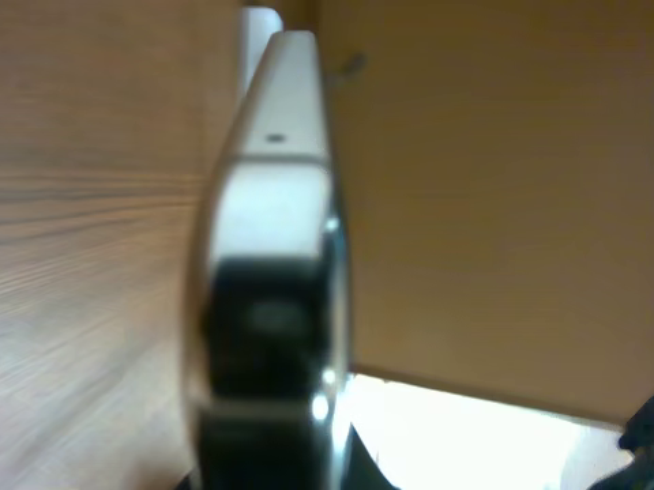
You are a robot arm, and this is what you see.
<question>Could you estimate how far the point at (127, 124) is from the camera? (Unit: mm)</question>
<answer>Estimated at 300 mm.</answer>
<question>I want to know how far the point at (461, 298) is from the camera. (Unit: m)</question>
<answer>Approximately 0.883 m.</answer>
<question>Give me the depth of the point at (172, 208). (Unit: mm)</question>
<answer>Roughly 374 mm.</answer>
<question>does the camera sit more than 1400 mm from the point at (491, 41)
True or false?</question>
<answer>False</answer>
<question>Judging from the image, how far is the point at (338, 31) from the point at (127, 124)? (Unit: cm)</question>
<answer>It comes to 66.2 cm.</answer>
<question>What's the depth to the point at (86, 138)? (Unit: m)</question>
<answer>0.262 m from the camera.</answer>
